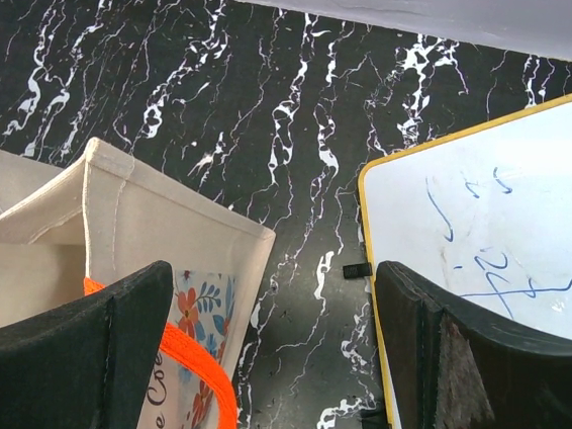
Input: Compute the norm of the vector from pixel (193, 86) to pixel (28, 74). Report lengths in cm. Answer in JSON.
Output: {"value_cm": 22.5}
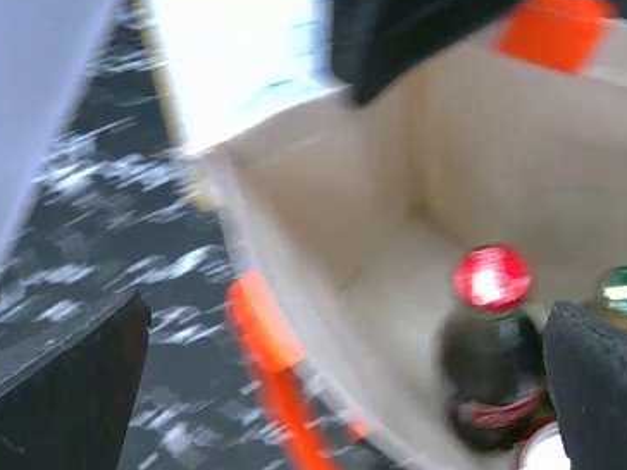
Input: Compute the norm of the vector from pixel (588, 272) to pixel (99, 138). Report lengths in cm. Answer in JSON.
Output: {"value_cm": 45.3}
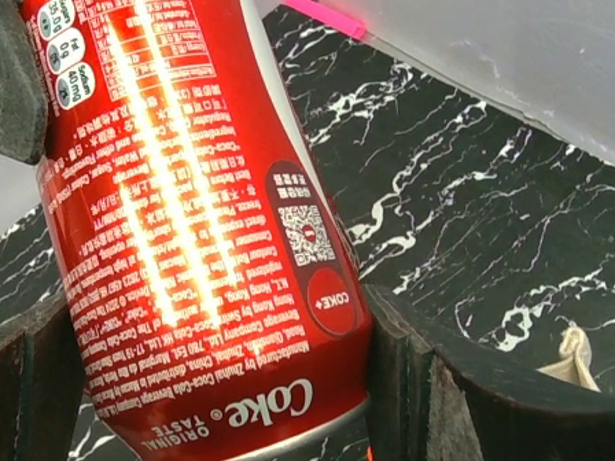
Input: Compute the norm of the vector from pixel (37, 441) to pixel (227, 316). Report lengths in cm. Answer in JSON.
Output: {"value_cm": 4.5}
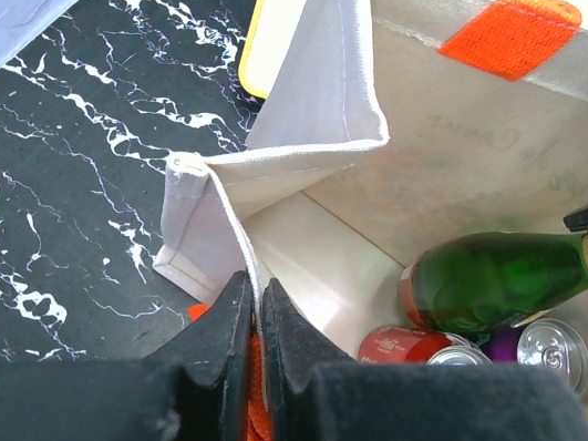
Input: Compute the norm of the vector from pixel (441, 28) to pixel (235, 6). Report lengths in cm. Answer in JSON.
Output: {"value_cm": 32.8}
